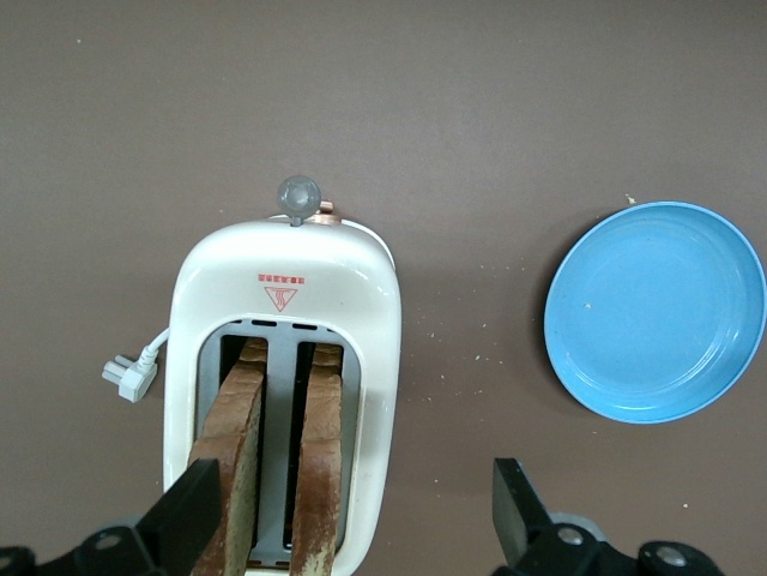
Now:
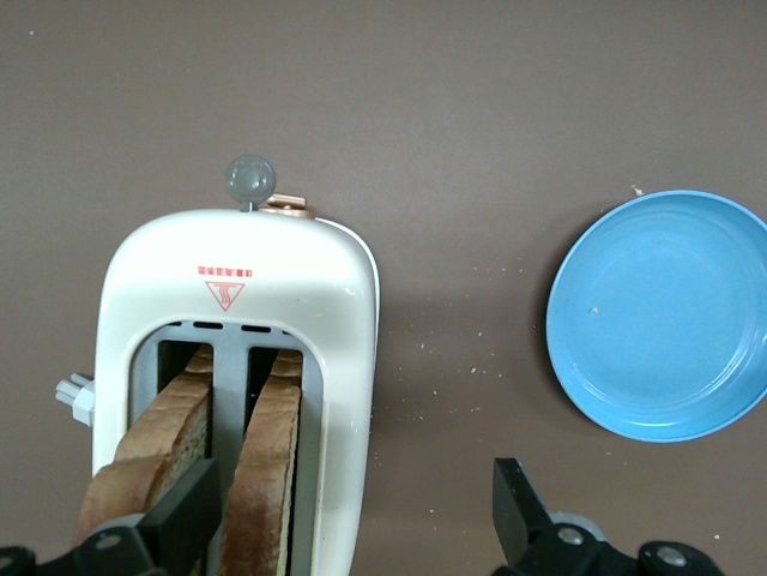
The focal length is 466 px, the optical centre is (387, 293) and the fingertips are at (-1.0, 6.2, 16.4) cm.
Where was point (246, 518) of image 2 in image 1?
[315, 481]
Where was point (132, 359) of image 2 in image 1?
[200, 350]
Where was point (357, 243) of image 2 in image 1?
[380, 244]
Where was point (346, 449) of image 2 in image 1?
[378, 428]
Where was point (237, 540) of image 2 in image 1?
[309, 498]
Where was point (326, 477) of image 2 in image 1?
[361, 450]
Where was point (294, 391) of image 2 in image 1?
[336, 379]
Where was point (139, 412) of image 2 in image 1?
[207, 395]
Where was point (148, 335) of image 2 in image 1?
[213, 331]
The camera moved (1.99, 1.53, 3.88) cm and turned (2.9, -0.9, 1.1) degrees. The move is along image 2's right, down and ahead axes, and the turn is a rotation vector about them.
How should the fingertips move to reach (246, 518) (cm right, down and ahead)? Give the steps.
Same point in image 1: (315, 481)
Lens distortion: small
With the camera's turn undone = (315, 481) rotated by (-2.9, 0.9, -1.1) degrees = (325, 510)
Shift in x = 325 - 246 = 79 px
Pixels from centre = 325 - 387 = -62 px
Depth = (focal length * move right - pixels from centre * move ahead) / shift = (466 * 1.99 - (-62) * 3.88) / 79 = (927.34 - (-240.56)) / 79 = 1167.9 / 79 = 14.8 cm
Right of the camera = (x - centre x) * depth / focal length = (246 - 387) * 14.8 / 466 = -4.5 cm
Down from the camera = (y - centre y) * depth / focal length = (518 - 293) * 14.8 / 466 = 7.1 cm
From the fingertips = (right, down, depth) - fingertips = (-4.5, 7.1, 14.8) - (-1.0, 6.2, 16.4) = (-3.5, 0.9, -1.6) cm
If I closed now, would that point be between the fingertips? maybe
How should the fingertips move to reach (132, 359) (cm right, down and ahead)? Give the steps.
Same point in image 1: (200, 350)
Lens distortion: small
With the camera's turn undone = (200, 350) rotated by (-2.9, 0.9, -1.1) degrees = (208, 377)
Shift in x = 208 - 132 = 76 px
Pixels from centre = 208 - 387 = -179 px
Depth = (focal length * move right - pixels from centre * move ahead) / shift = (466 * 1.99 - (-179) * 3.88) / 76 = (927.34 - (-694.52)) / 76 = 1621.86 / 76 = 21.3 cm
Right of the camera = (x - centre x) * depth / focal length = (132 - 387) * 21.3 / 466 = -11.7 cm
Down from the camera = (y - centre y) * depth / focal length = (359 - 293) * 21.3 / 466 = 3.0 cm
From the fingertips = (right, down, depth) - fingertips = (-11.7, 3.0, 21.3) - (-1.0, 6.2, 16.4) = (-10.7, -3.2, 4.9) cm
If I closed now, would that point be between the fingertips? no
